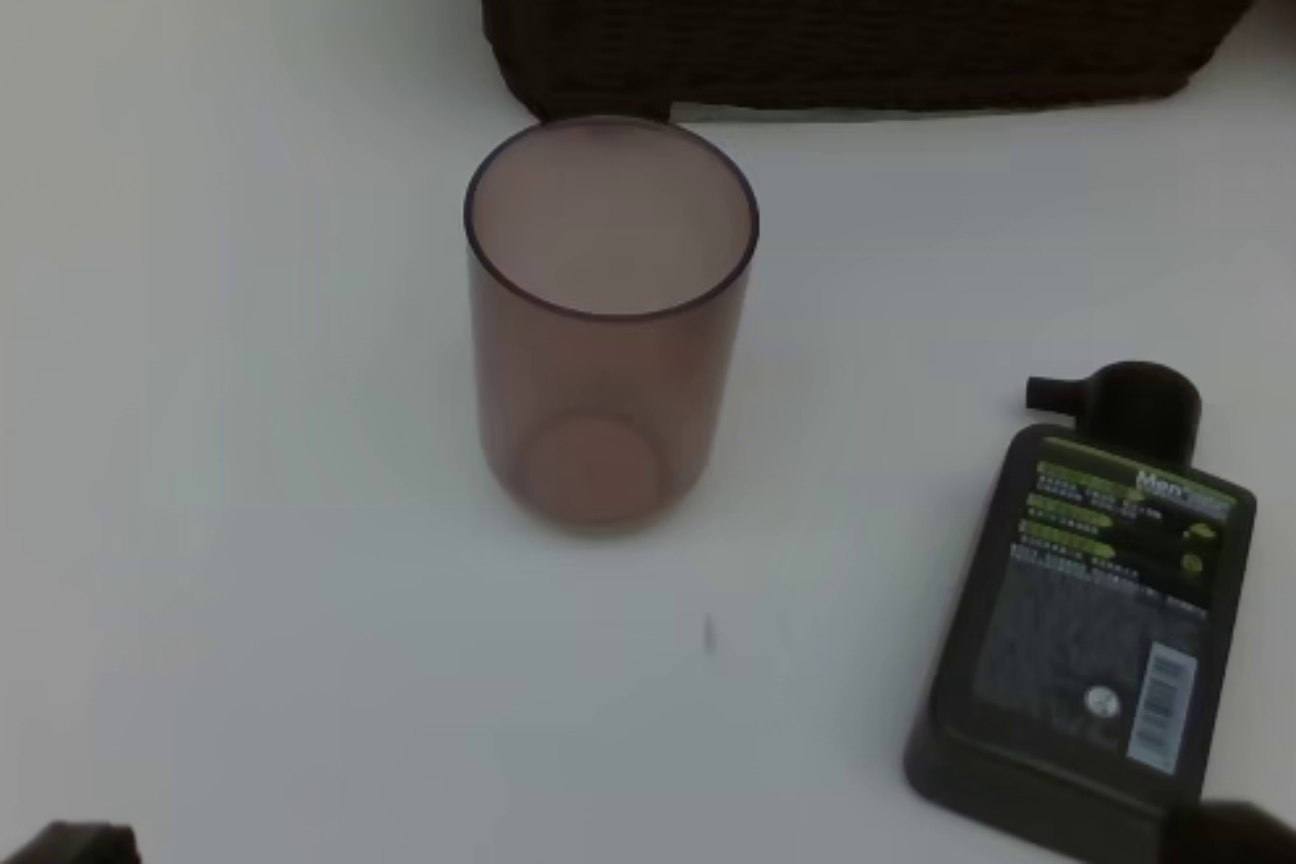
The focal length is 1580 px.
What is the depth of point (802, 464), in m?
0.46
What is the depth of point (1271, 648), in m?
0.43
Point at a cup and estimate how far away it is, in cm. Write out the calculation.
Pixel: (611, 229)
Edges: (612, 119), (612, 527)
Span in the image = 527 - 119 = 408 px
True span ≈ 10.8 cm
Distance = focal length * true span / span in the image = 1580 * 10.8 / 408 = 41.8 cm
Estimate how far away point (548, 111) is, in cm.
52.4
